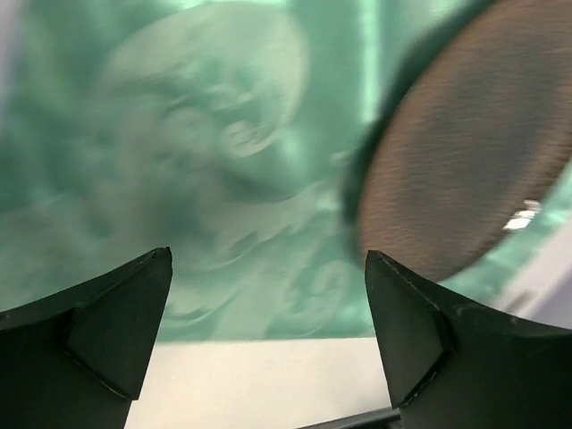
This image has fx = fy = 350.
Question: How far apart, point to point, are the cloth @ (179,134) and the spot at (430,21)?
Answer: approximately 14.8 cm

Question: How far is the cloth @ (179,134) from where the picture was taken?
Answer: approximately 16.9 cm

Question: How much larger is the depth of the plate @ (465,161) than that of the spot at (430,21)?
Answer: approximately 7.9 cm

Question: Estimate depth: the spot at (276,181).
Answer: approximately 20.8 cm

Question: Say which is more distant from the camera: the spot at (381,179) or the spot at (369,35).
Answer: the spot at (381,179)

